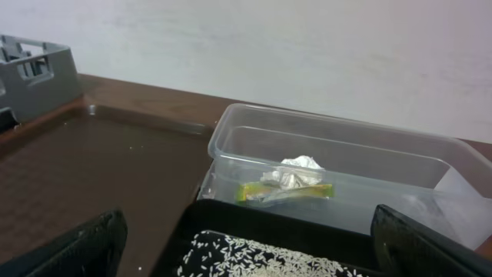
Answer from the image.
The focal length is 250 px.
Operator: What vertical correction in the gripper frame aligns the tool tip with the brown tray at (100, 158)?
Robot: Down: 11.1 cm.
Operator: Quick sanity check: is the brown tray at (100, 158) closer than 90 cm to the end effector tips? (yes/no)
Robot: Yes.
